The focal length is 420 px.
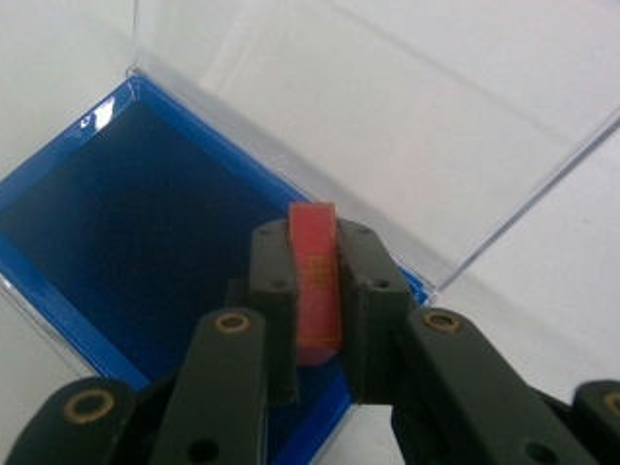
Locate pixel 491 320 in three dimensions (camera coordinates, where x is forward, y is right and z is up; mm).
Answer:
(151, 62, -30)

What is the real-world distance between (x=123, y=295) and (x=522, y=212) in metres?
0.147

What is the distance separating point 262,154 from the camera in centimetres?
16.7

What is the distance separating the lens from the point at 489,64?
7.70 inches

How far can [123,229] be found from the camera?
0.132m

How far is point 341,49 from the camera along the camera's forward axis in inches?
7.52

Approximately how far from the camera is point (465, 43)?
0.653 ft

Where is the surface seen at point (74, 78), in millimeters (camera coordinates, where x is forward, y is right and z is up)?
(171, -101, 66)

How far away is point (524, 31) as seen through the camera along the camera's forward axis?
20.5 cm

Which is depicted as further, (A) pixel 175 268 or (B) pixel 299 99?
(B) pixel 299 99

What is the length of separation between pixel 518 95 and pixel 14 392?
0.732 feet

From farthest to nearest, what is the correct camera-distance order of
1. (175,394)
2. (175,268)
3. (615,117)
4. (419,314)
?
(615,117), (175,268), (419,314), (175,394)

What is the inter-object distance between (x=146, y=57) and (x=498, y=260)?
167mm

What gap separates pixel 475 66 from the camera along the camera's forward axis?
0.637ft

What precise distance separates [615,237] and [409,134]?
0.086 metres

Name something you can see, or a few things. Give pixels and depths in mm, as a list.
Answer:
- red card [318,281]: 94 mm
- blue box [134,233]: 132 mm

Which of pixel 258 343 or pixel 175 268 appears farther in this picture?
pixel 175 268

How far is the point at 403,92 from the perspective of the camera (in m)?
0.185
